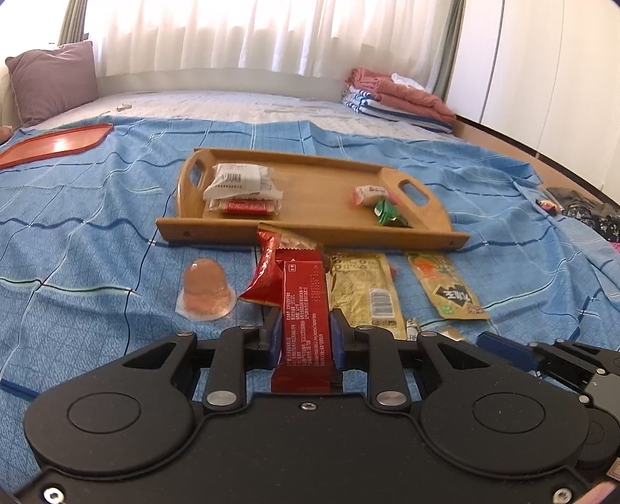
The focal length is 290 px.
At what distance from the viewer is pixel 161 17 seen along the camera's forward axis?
42.39 inches

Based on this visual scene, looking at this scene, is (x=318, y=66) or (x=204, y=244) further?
(x=318, y=66)

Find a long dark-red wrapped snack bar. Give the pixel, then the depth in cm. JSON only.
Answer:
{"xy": [306, 322], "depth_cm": 14.0}

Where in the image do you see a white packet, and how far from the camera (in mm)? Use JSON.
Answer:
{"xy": [238, 182], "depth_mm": 332}

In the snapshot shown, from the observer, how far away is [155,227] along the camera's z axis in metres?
0.281

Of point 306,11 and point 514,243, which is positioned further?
point 306,11

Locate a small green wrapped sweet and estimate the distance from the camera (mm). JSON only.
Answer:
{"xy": [388, 211], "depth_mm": 349}

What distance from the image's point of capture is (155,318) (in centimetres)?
17.3

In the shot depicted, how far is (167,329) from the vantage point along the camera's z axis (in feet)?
0.566

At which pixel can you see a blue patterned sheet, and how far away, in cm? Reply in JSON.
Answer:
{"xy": [78, 240], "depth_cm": 22.0}

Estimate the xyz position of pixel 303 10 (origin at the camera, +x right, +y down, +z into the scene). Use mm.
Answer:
(-28, -1300, 1223)

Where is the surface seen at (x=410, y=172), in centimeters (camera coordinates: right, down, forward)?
(21.2, -14.9, 56.4)

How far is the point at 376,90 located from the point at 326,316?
1399 millimetres

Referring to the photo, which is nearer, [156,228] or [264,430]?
[264,430]

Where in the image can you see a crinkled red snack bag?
[271,268]

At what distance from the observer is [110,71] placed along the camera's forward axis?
116.6cm

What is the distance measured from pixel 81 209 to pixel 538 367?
0.478 metres

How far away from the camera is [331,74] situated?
4.950ft

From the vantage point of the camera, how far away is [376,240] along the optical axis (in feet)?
1.039

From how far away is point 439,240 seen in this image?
340mm

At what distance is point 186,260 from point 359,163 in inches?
15.08

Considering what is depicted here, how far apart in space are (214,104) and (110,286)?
3.548 ft
